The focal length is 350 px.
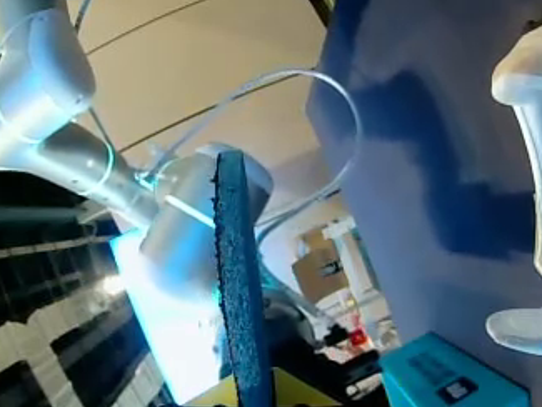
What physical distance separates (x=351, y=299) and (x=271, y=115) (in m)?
1.198

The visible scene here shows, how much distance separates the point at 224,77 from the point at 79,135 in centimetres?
185.8

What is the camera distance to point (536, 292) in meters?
0.300

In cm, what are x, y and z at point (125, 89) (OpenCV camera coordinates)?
(-94.3, -76.9, 210.2)

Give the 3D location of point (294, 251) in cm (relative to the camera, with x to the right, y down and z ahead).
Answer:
(14.4, 29.0, 214.7)

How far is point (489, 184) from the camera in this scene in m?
0.341

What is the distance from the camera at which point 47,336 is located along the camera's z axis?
4.474 metres

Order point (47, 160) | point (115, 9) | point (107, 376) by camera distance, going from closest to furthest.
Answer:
point (47, 160) < point (115, 9) < point (107, 376)

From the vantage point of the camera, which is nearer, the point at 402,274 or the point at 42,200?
the point at 402,274

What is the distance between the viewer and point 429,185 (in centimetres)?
48.9

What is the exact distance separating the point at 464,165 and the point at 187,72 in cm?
208.7

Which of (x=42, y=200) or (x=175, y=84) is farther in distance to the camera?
(x=42, y=200)

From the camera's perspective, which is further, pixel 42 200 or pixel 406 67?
pixel 42 200

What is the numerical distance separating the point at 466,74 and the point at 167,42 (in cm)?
224.2

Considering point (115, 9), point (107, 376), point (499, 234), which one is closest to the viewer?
point (499, 234)

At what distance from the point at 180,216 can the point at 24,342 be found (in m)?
5.371

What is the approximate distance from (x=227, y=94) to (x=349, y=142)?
156.2 centimetres

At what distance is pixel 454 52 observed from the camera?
306mm

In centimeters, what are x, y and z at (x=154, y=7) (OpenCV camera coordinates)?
(-80.1, -139.8, 211.4)

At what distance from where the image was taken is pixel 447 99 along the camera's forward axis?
35.7 cm

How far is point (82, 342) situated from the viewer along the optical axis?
5237 mm

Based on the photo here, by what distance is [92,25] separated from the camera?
81.09 inches

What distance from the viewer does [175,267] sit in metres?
0.327
